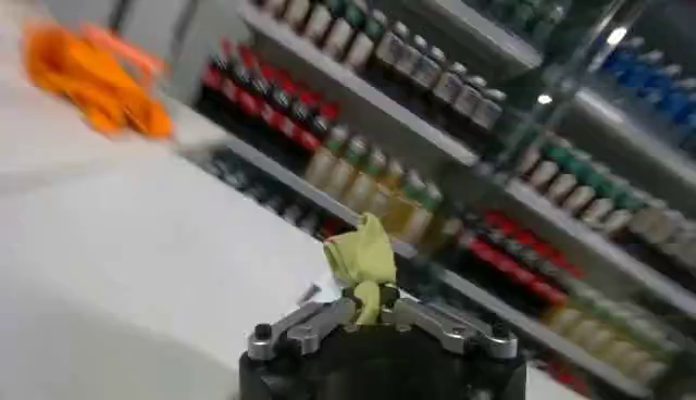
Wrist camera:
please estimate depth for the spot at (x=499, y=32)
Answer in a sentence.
That's 1.058 m.

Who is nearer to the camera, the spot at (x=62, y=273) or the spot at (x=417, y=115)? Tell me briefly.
the spot at (x=62, y=273)

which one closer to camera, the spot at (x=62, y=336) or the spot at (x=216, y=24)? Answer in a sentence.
The spot at (x=62, y=336) is closest.

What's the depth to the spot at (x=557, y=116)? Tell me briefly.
Close to 0.979 m.

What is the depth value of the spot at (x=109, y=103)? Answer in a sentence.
That's 0.581 m.

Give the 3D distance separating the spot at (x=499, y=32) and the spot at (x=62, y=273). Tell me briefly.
Just about 1.172 m.

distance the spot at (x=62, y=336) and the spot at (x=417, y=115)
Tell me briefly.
Roughly 1.029 m.

